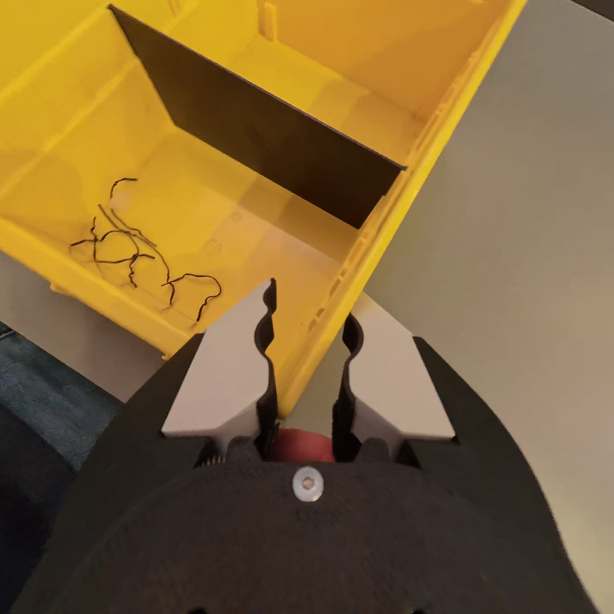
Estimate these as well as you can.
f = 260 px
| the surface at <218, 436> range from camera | 0.062 m |
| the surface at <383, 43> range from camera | 0.200 m |
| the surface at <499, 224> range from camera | 0.223 m |
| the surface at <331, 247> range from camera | 0.206 m |
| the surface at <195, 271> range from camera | 0.195 m |
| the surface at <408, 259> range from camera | 0.212 m |
